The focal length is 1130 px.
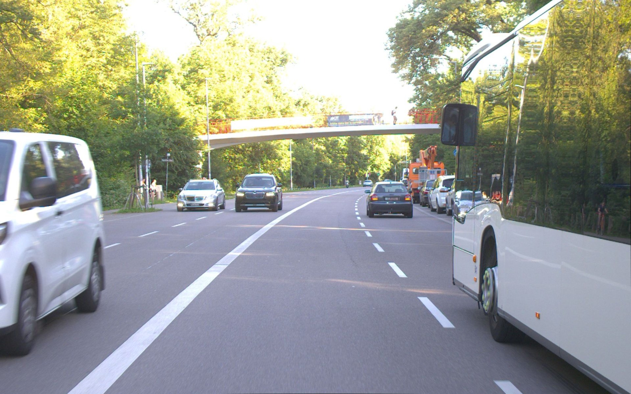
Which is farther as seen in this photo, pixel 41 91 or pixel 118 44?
pixel 118 44

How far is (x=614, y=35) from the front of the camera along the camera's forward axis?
679 cm

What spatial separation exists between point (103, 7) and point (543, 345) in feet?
222

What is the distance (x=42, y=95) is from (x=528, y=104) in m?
44.0

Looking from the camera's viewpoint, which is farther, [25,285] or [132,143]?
[132,143]

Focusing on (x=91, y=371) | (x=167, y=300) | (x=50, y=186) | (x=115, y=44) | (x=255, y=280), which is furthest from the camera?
(x=115, y=44)

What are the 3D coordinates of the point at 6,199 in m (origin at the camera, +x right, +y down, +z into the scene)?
(-2.82, 0.06, 10.35)

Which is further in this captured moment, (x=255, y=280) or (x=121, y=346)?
(x=255, y=280)

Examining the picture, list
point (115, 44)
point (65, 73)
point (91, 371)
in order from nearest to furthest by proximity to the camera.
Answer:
point (91, 371), point (65, 73), point (115, 44)

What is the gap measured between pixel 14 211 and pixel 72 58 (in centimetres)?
4141

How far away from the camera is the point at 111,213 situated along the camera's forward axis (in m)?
13.0

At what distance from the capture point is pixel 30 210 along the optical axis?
32.9 feet

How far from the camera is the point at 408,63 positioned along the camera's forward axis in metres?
74.8

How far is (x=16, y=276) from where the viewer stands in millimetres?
9602

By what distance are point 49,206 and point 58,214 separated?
20 cm

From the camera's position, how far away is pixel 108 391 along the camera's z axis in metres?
8.04

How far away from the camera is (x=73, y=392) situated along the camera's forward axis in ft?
26.2

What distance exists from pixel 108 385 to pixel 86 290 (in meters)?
3.54

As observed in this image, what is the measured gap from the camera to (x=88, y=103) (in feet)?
192

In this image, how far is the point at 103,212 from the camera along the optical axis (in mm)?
12445

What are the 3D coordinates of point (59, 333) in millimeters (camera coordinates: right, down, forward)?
(-2330, 1276, 10329)

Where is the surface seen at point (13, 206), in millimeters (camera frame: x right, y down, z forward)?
(-2694, 118, 10121)

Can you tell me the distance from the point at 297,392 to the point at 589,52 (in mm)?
3097
